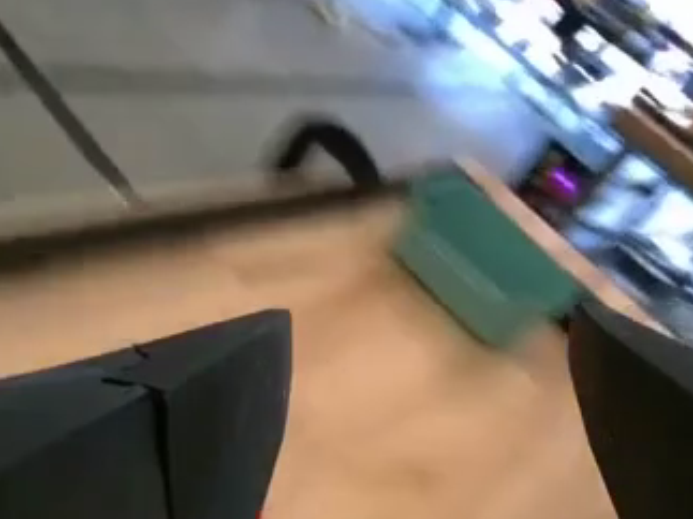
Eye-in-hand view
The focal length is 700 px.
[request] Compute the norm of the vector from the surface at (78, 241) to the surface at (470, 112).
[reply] 3.93 m
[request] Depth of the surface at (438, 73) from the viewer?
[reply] 4.39 m
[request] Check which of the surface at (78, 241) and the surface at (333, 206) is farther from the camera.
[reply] The surface at (333, 206)
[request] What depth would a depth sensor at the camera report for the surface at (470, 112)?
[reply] 4.13 m
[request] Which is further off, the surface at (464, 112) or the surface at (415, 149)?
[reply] The surface at (464, 112)
